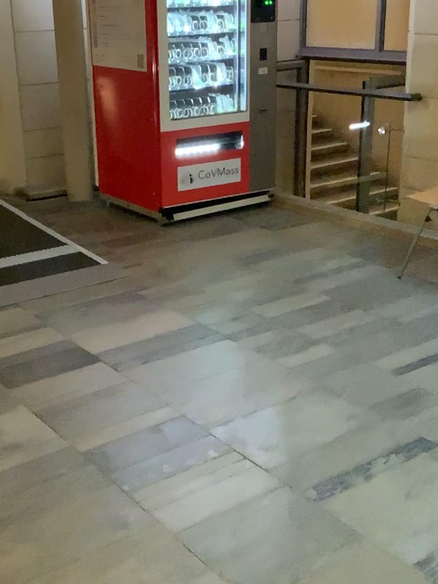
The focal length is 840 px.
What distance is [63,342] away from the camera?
3926mm

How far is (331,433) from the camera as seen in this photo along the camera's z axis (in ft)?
10.2

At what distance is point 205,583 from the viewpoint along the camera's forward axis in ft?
7.69

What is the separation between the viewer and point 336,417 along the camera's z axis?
323 cm

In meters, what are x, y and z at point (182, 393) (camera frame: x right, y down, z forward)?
(-0.15, 0.41, 3.43)

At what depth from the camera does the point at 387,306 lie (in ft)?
14.0

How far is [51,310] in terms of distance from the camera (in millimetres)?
4297

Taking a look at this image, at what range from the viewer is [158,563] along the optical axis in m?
2.42

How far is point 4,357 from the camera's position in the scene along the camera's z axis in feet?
12.4

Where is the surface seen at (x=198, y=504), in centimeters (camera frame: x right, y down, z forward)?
(-7, 68, 270)

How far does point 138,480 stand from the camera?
283 cm
